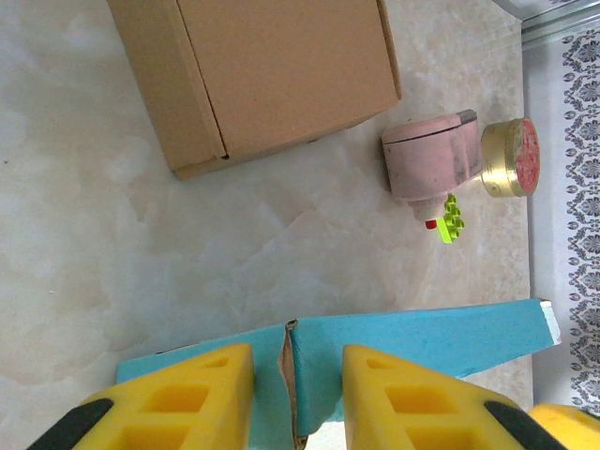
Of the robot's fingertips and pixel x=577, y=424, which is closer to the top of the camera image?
The robot's fingertips
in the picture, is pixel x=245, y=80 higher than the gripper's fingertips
Yes
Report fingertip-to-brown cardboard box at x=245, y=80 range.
Roughly 124 mm
